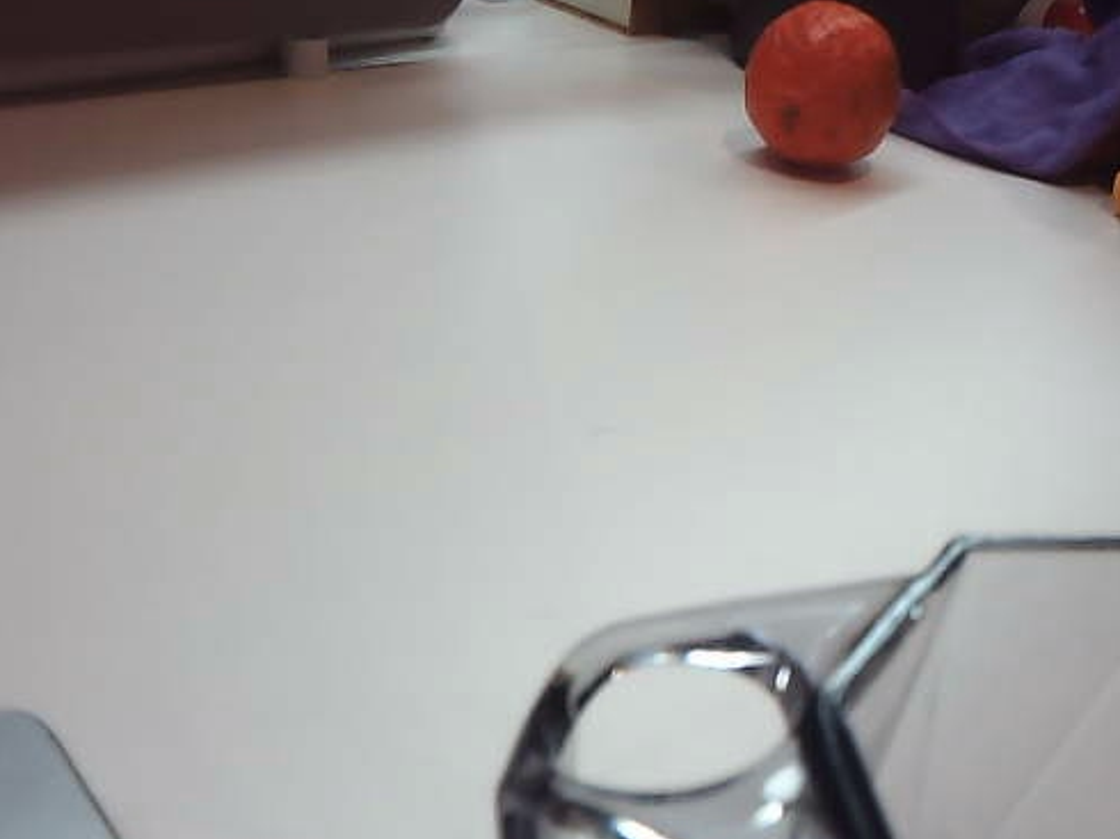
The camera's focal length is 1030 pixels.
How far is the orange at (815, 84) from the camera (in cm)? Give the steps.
Physical size ~ 7.6 cm
Endpoints: (744, 84), (899, 84)
Size in the image = 899 - 744 = 155 px
Depth = focal length * physical size / size in the image = 1030 * 7.6 / 155 = 50.5 cm
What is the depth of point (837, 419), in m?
0.337
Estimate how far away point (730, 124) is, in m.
0.587
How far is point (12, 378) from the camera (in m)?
0.292
